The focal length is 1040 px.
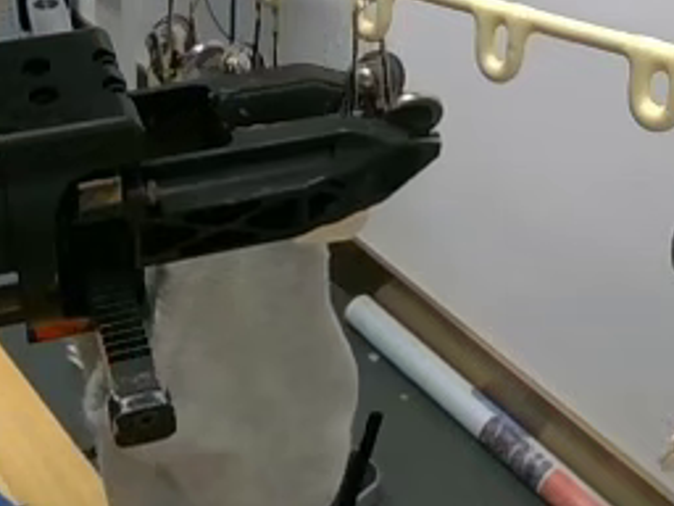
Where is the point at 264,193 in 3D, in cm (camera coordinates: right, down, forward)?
(-1.4, -1.2, 19.8)

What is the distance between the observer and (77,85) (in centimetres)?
18.6

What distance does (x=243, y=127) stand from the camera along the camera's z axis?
209 millimetres

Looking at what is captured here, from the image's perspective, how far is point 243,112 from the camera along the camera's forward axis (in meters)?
0.211

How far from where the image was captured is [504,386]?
1422 mm

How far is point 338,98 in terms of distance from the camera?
0.220 meters

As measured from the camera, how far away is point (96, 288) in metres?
0.195

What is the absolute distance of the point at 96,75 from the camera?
19.0 centimetres

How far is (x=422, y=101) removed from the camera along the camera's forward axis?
219mm

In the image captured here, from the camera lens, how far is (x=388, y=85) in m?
0.220
